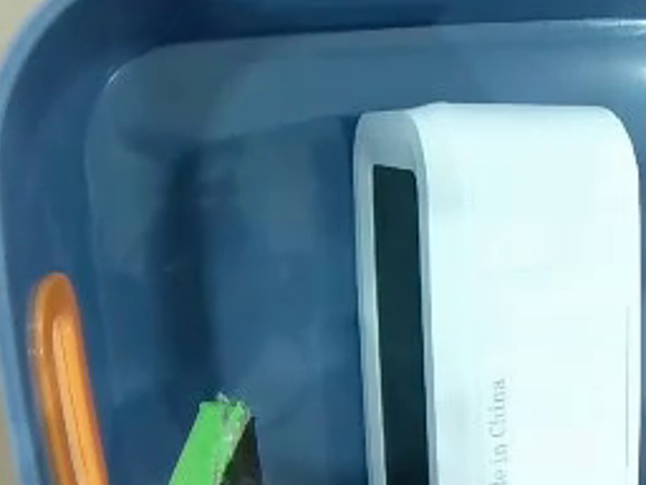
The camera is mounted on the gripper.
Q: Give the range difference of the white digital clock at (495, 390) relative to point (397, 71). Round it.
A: Roughly -7 cm.
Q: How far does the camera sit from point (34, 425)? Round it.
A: That's 16 cm.
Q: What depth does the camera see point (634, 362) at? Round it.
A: That's 19 cm.
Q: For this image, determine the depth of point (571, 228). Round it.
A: About 18 cm from the camera.
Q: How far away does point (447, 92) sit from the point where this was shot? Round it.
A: It's 25 cm away.
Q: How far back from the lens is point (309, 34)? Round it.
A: Around 24 cm.
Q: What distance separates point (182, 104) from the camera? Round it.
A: Around 24 cm.
